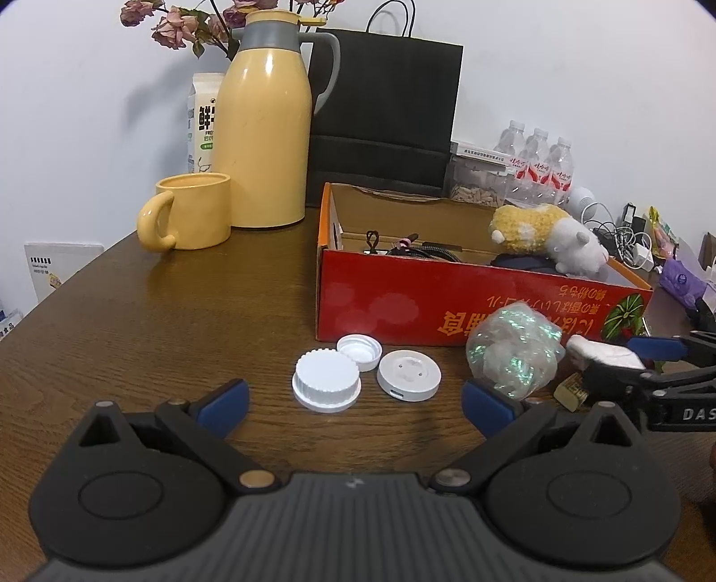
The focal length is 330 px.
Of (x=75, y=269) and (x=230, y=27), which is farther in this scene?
(x=75, y=269)

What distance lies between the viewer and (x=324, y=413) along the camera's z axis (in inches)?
7.07

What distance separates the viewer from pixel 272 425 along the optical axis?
0.168 meters

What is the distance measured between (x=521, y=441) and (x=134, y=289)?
322 millimetres

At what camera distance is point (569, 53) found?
47.8 centimetres

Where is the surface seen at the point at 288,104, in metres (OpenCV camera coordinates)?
(-0.085, -0.247, 0.369)

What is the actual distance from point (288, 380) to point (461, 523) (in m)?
0.165

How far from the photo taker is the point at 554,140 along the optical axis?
588mm

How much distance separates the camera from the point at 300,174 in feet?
1.437

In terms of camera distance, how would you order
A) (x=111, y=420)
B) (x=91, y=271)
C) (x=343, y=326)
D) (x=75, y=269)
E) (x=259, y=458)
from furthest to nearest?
(x=75, y=269) → (x=91, y=271) → (x=343, y=326) → (x=259, y=458) → (x=111, y=420)

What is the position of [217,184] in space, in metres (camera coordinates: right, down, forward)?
(-0.155, -0.128, 0.337)

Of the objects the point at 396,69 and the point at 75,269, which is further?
the point at 75,269

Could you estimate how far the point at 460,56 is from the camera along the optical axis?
16.69 inches

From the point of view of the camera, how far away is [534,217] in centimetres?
31.8

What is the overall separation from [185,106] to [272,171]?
387mm

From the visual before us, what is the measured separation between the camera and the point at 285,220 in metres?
0.440

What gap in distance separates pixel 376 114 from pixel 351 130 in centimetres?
5.0

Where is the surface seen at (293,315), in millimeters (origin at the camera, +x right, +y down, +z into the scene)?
(-50, 13, 263)

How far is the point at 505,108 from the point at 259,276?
60.6 centimetres

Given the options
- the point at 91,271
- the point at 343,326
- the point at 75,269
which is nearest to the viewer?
the point at 343,326

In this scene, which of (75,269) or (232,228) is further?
(75,269)

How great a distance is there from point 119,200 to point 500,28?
958mm

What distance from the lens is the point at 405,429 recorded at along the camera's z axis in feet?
0.575
